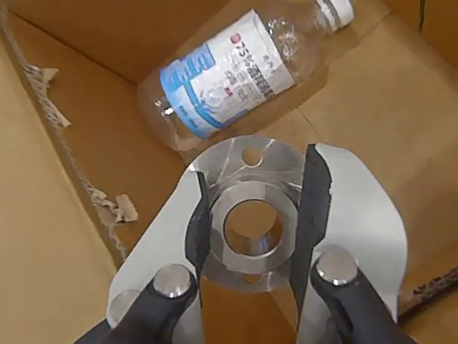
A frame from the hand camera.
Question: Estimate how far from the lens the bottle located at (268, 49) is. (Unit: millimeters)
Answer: Approximately 293 mm.

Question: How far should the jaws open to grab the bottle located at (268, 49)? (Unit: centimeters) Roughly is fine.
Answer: About 6 cm across.

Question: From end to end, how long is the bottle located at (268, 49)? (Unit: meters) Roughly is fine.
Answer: It's about 0.18 m long.

